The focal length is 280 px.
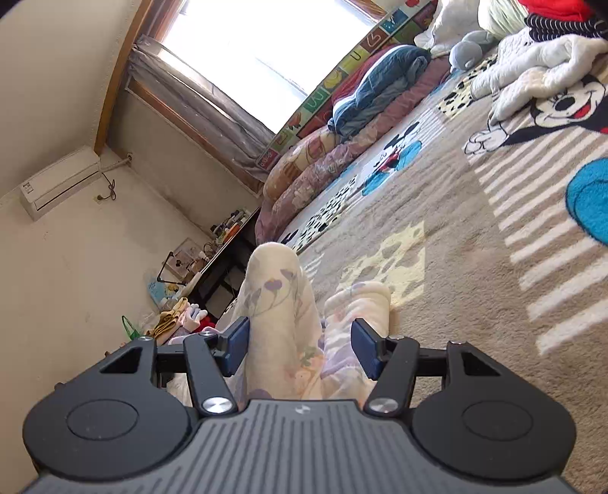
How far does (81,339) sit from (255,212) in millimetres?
1584

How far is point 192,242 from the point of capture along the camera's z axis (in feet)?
7.830

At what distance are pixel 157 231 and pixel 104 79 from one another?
58.08 inches

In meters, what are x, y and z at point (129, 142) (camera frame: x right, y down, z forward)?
(-1.632, -1.087, 2.185)

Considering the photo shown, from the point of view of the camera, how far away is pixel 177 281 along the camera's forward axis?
2056 mm

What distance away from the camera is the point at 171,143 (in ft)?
6.745

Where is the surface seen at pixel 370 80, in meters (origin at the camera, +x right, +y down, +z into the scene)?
(0.299, -0.754, 1.021)

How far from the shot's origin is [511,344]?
4.49 inches

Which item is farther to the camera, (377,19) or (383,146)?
(377,19)

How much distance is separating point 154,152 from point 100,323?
1.511 metres

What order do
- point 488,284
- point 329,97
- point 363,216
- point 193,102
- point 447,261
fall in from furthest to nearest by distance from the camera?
point 193,102 > point 329,97 > point 363,216 > point 447,261 > point 488,284

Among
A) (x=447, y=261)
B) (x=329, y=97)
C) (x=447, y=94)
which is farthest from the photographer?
(x=329, y=97)

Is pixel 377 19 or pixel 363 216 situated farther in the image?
pixel 377 19

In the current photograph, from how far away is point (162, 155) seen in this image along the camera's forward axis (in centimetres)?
216.0

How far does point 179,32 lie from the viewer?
4.769 ft

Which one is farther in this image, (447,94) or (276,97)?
(276,97)

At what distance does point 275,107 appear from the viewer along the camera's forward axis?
1696 millimetres

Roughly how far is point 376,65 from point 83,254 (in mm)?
2273

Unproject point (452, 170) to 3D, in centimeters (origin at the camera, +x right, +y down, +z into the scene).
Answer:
(19.2, -10.8, 30.9)

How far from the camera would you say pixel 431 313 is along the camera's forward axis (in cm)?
19.2

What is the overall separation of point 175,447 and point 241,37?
206.3 centimetres

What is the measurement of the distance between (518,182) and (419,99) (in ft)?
3.069

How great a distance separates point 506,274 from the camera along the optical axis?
0.484ft
